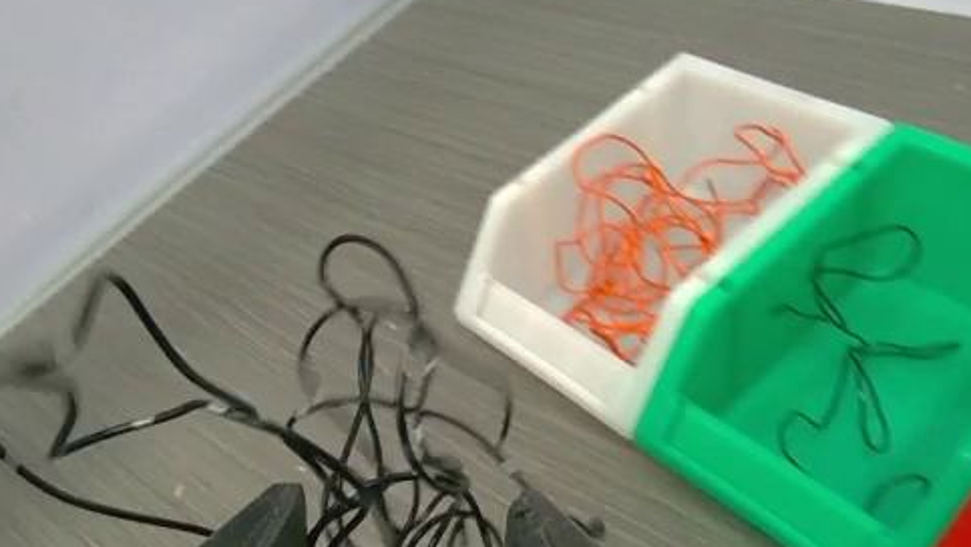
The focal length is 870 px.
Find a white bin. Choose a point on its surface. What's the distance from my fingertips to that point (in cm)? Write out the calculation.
Where the fingertips would meet: at (399, 508), depth ≈ 14.9 cm
White bin: at (680, 115), depth ≈ 45.8 cm
Forward = object depth - fingertip depth = 45.8 - 14.9 = 30.9 cm
Right of the fingertips ≈ 14.2 cm
Down from the fingertips ≈ -17.0 cm
Straight-line distance = √(forward² + right² + down²) = √(30.9² + 14.2² + (-17.0)²) = 38.0 cm
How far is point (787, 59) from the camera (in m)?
0.562
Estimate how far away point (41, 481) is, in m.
0.494
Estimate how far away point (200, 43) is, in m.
0.714
